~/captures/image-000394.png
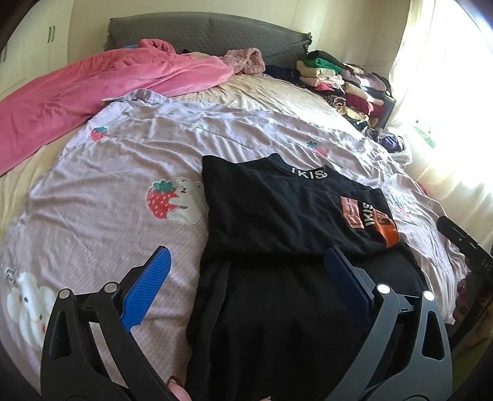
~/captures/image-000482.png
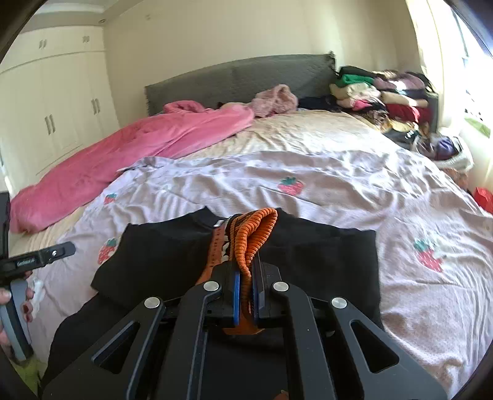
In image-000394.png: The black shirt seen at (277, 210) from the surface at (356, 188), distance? Approx. 24.6 cm.
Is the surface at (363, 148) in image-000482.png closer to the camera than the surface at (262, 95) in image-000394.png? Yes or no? Yes.
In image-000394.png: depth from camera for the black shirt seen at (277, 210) Approx. 25.4 cm.
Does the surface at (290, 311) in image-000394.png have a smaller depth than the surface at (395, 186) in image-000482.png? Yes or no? Yes.
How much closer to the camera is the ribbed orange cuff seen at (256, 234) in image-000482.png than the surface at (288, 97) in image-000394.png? 86.2 cm.
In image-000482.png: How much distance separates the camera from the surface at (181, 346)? Approx. 4.1 cm.
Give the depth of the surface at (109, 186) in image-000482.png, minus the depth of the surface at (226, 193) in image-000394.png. 31.6 cm.
